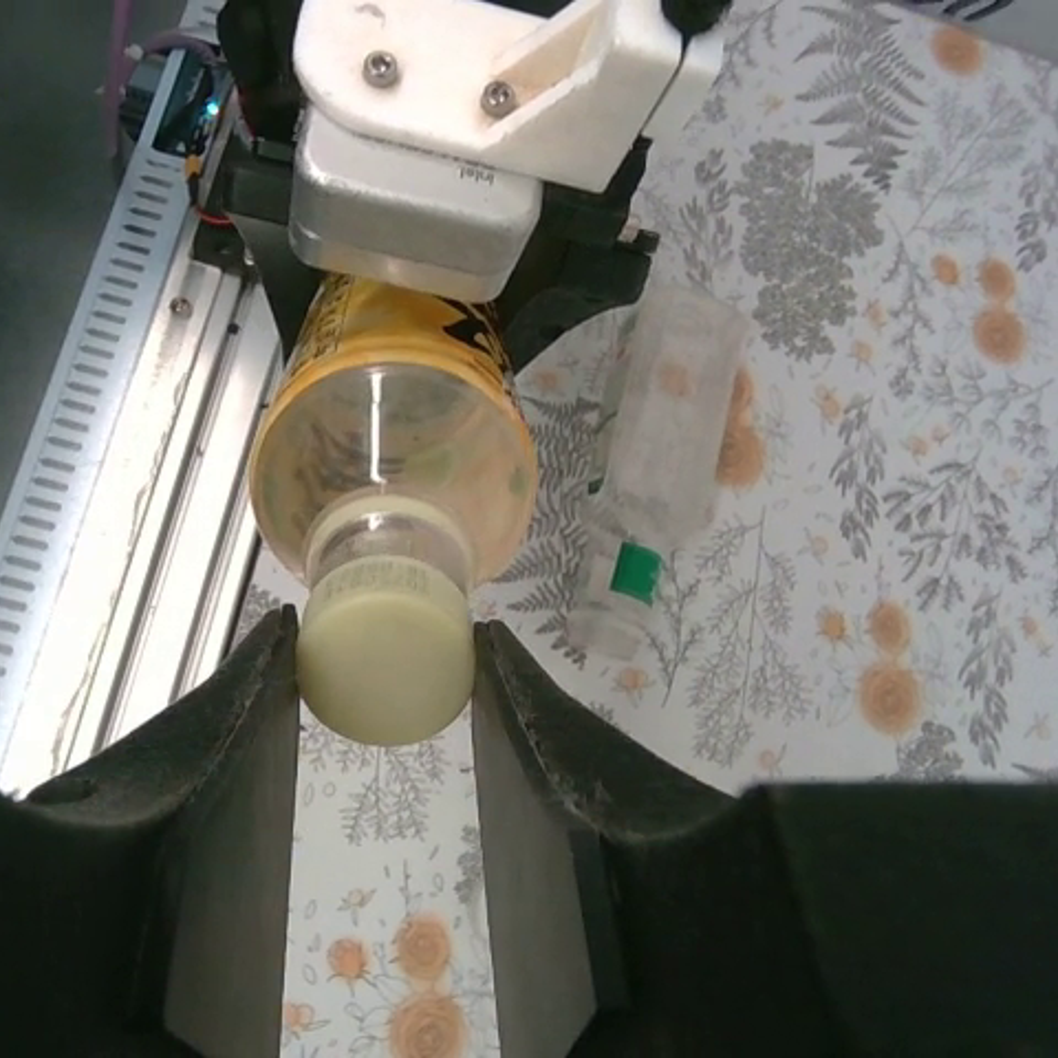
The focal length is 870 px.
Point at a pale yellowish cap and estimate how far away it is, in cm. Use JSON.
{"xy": [382, 679], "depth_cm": 13.5}
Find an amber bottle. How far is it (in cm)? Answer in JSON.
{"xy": [393, 452], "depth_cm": 17.1}
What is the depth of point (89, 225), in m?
0.490
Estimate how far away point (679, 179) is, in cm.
55.8
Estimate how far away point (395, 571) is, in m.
0.136
